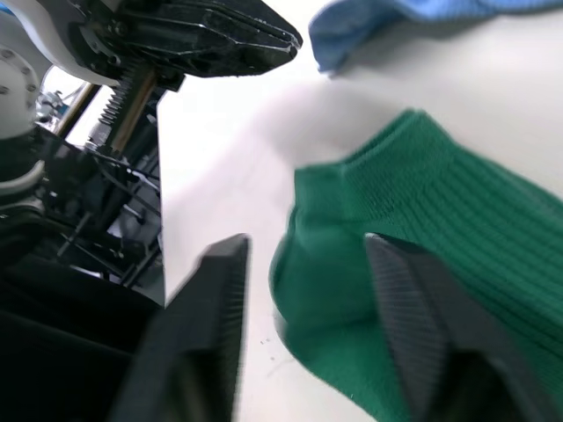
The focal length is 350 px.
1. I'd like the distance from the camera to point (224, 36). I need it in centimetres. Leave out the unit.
10.9
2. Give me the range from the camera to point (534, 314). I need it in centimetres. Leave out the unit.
8.9
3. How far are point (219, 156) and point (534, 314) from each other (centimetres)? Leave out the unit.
25.6
